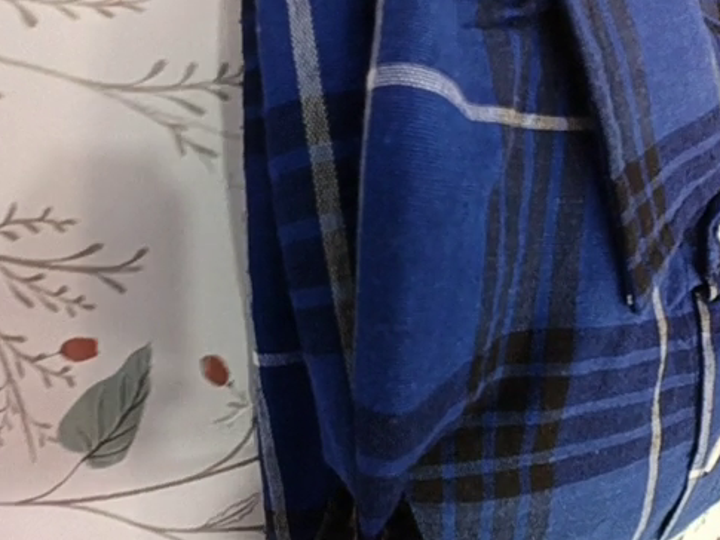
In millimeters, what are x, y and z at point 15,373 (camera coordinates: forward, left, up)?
(91, 75, -23)

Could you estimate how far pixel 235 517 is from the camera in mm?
117

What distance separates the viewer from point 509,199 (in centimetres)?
9.4

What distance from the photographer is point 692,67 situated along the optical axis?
0.325 ft

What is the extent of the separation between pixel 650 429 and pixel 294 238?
104 mm

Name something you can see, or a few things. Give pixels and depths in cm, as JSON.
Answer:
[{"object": "plaid cloth", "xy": [520, 233], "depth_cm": 9.6}]

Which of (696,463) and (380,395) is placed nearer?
(380,395)

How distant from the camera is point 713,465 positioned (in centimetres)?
13.0

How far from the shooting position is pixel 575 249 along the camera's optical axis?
102 mm

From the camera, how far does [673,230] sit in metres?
0.11

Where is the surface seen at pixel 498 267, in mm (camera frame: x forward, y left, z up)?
(93, -26, 0)

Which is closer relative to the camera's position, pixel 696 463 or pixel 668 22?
pixel 668 22

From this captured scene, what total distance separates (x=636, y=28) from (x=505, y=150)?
0.04 m

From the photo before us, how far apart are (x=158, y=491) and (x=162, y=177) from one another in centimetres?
7.4

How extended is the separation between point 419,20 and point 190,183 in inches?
2.27

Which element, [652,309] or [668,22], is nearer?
[668,22]

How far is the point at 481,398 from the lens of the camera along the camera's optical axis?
0.10m

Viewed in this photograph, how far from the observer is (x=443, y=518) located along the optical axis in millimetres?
99
